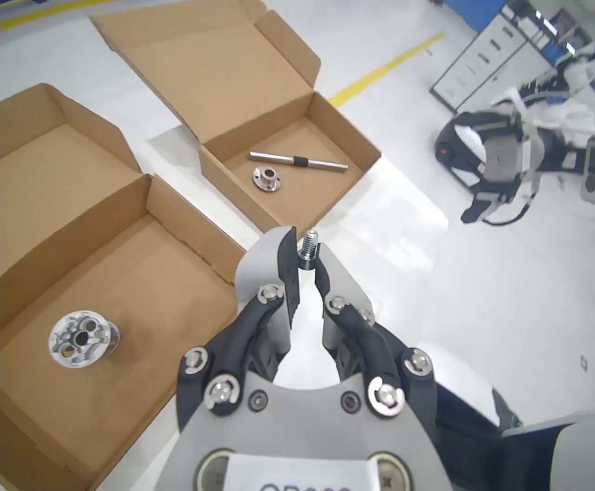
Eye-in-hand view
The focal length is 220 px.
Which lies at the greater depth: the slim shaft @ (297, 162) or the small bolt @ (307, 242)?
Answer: the slim shaft
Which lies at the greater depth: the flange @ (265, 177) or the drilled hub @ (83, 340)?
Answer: the flange
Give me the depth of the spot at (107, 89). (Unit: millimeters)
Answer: ~946 mm
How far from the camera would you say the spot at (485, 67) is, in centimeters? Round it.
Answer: ~172 cm
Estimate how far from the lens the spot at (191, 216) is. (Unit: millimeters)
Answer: ~308 mm
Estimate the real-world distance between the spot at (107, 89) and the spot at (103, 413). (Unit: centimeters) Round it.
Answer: ~131 cm
